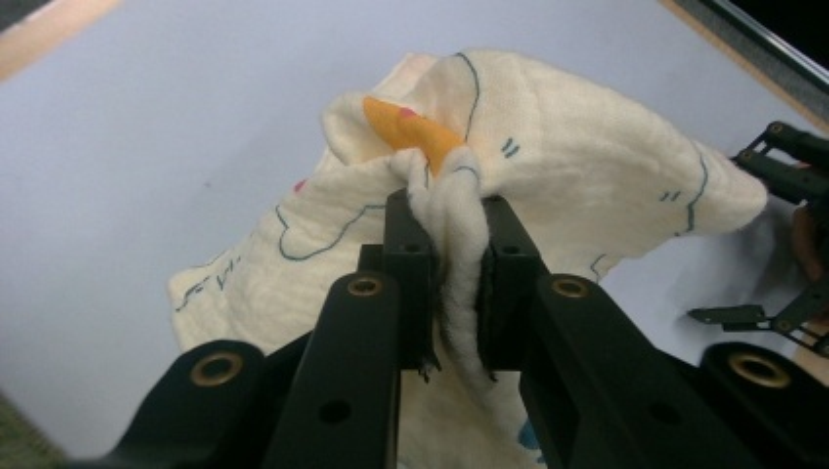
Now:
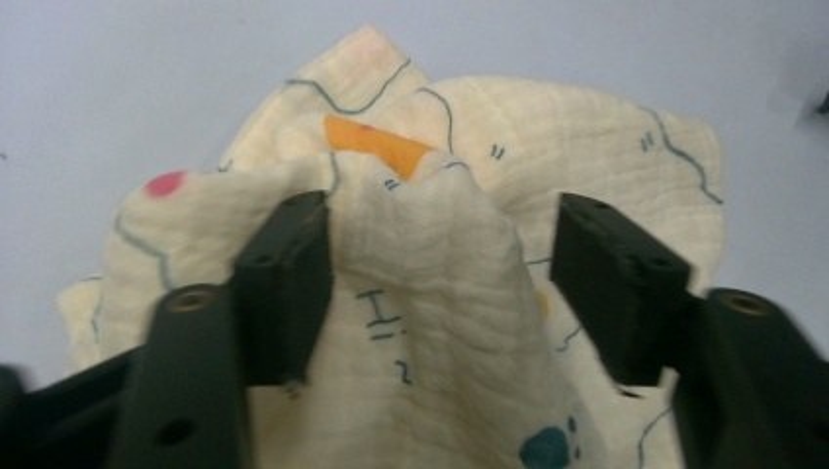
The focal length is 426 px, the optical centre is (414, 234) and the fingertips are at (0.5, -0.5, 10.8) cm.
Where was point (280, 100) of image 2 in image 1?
[372, 162]
